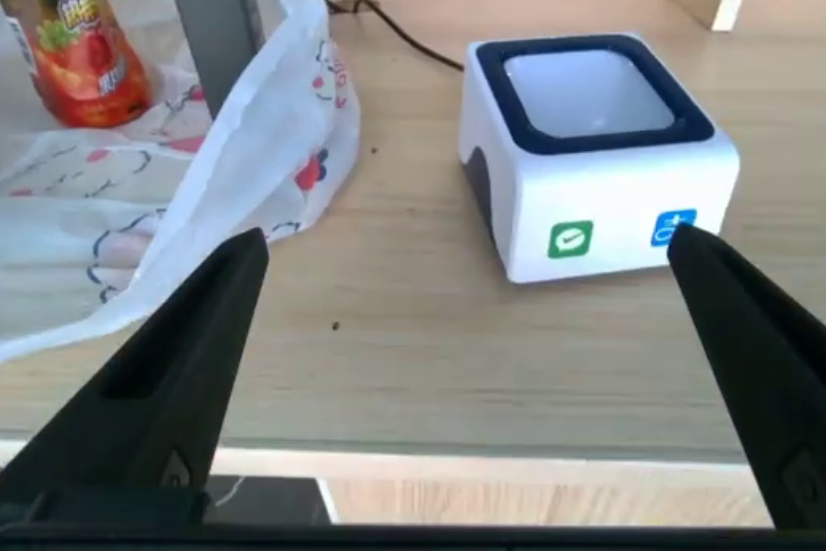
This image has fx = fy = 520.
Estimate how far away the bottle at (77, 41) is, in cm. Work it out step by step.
Actual size ≈ 5.5 cm
Edge pixels: (28, 63), (118, 24)
Size in pixels = √((118 - 28)² + (63 - 24)²) = 98 px
Depth = focal length × actual size / size in pixels = 520 × 5.5 / 98 = 29.2 cm
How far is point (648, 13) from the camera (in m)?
0.466
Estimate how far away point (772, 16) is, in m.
0.460
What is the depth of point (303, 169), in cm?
24.7
